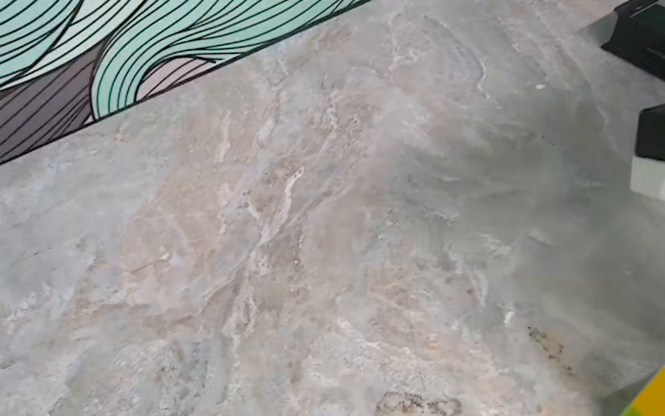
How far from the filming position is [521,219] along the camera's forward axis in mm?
450

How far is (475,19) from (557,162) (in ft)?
0.796

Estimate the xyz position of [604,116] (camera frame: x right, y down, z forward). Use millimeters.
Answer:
(262, -81, 533)

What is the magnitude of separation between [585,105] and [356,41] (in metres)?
0.258

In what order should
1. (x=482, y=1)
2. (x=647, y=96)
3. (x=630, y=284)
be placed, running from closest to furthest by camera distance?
(x=630, y=284), (x=647, y=96), (x=482, y=1)

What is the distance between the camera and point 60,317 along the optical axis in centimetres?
40.6

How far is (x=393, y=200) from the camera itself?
18.57 inches

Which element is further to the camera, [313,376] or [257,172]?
[257,172]

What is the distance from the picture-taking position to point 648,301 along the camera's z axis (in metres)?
0.392

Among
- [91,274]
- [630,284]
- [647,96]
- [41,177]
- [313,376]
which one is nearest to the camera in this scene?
[313,376]

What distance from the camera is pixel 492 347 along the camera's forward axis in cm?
37.1

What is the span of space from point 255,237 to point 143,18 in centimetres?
29.5

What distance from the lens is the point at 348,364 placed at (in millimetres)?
368

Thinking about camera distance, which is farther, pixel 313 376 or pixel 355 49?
pixel 355 49

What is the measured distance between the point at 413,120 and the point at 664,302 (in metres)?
0.264

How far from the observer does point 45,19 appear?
0.531 metres

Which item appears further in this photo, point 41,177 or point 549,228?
point 41,177

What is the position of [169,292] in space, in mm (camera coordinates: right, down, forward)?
(-133, 65, 417)

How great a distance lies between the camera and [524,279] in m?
0.409

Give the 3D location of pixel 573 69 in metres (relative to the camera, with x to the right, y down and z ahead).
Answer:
(0.253, -0.134, 0.584)

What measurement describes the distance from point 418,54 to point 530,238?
26.8cm

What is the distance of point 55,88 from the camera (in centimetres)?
56.5

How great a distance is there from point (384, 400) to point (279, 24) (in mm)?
495
